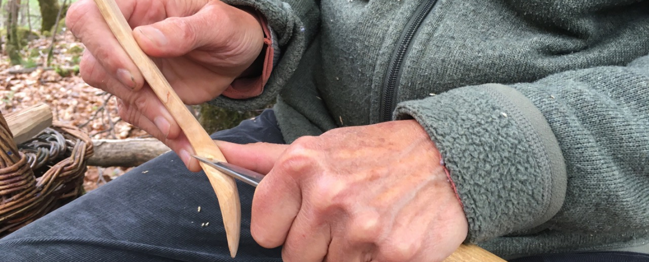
Let me know the depth of the spot at (265, 19). Use cm. Answer in a sentence.
It's about 36.1 cm away.
I need to know: is the cut log located at (125, 152) over 100 cm from the camera?
No
What's the z-distance of the spot at (529, 74) from the camera (cm)? Answer in a sentence.
I'd estimate 30.6 cm.
What is the direct line distance between the cut log located at (125, 152) and the spot at (434, 37) (cm)? Tell me briefly.
48.4 cm
Estimate the distance that separates the spot at (128, 58) and the spot at (529, 74). Use cm. Tell me briefly.
Straight line: 25.0 cm.
Camera distance of the spot at (128, 58) (cm)? Tell me briefly.
About 29.3 cm.
From this vantage point, how far off is the spot at (434, 37) (cm)? Answer in a sentence.
Its depth is about 31.6 cm.
